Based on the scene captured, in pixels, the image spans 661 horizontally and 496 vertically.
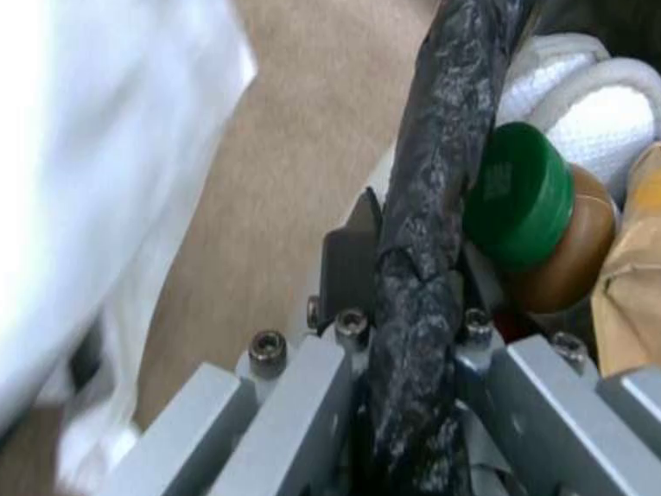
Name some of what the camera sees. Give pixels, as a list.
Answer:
- black bag (443, 172)
- green cap (521, 193)

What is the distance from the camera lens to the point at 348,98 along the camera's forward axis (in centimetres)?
67.3

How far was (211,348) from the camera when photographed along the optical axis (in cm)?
46.2

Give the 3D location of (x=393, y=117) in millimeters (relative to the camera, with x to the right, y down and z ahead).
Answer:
(106, -165, 699)

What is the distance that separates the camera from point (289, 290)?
0.520m

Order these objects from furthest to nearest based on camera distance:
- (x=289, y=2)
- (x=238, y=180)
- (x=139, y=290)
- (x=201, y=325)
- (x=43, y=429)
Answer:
(x=289, y=2)
(x=238, y=180)
(x=201, y=325)
(x=43, y=429)
(x=139, y=290)

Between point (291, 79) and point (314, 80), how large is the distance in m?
0.038

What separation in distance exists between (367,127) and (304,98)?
0.347ft

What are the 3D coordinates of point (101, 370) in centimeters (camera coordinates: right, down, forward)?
(-18.4, 7.3, 34.8)

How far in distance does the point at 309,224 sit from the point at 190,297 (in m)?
0.169

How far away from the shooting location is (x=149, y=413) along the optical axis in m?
0.421

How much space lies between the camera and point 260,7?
686mm

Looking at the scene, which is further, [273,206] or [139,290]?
[273,206]

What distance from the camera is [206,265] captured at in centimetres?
49.3

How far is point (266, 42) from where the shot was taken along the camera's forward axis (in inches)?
25.95

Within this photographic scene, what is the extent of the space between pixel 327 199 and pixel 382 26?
33.1 cm

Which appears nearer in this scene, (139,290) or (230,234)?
(139,290)

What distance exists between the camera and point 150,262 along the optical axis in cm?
32.8
